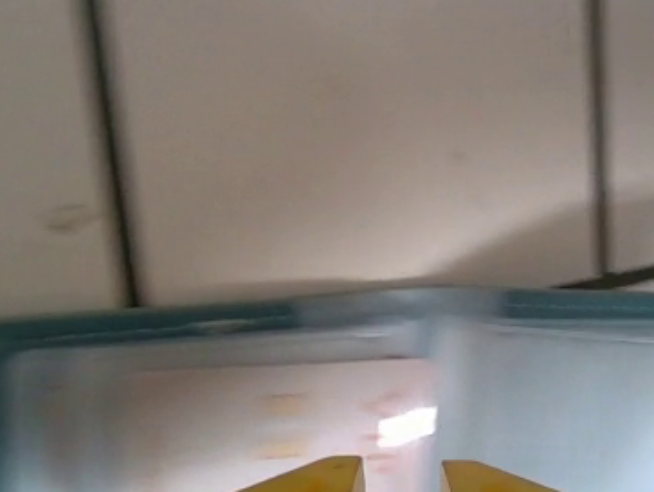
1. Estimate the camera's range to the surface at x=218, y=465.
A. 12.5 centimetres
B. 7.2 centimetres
A
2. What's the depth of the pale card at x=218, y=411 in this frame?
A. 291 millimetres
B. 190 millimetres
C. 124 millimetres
C
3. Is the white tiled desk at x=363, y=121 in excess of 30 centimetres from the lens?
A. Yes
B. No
B
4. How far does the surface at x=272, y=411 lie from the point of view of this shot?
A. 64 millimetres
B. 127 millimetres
B
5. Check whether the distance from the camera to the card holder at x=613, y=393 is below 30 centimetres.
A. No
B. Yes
B
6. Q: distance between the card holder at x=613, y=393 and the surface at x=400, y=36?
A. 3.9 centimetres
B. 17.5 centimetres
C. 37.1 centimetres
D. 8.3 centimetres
D
